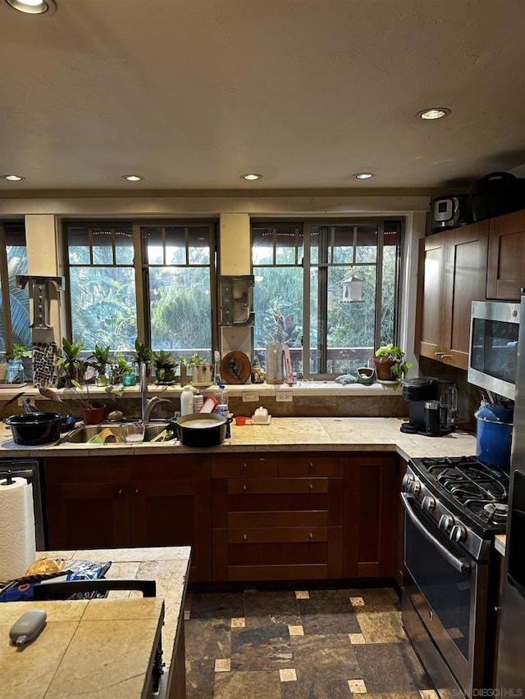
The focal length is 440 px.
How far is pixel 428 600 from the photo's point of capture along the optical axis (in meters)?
1.96

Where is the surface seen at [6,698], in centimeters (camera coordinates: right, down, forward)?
(-39, 53, 67)

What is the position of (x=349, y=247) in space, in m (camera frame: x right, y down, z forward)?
(0.66, -0.77, 3.31)

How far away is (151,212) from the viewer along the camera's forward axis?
3.07 meters

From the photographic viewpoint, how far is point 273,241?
10.8ft

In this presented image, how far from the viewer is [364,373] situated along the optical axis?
128 inches

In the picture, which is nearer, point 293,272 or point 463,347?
point 463,347

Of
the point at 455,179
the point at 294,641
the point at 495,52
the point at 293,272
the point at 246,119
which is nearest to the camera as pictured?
the point at 495,52

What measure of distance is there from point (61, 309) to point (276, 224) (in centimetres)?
169

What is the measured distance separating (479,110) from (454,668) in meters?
2.21

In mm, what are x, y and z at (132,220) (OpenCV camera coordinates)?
(-952, -949, 3225)

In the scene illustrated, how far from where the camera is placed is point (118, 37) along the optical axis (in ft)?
4.22

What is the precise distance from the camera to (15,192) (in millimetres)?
3041

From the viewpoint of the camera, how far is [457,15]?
119cm

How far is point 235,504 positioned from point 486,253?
6.36 feet

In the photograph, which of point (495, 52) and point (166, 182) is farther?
point (166, 182)

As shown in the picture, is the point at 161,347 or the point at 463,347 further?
the point at 161,347

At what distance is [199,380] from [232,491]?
887mm

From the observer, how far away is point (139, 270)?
3.27 metres

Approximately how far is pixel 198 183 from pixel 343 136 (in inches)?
45.8

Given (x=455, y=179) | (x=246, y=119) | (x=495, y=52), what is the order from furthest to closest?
1. (x=455, y=179)
2. (x=246, y=119)
3. (x=495, y=52)

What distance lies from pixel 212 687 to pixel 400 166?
2.81m

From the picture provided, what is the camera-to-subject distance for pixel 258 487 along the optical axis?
2584mm
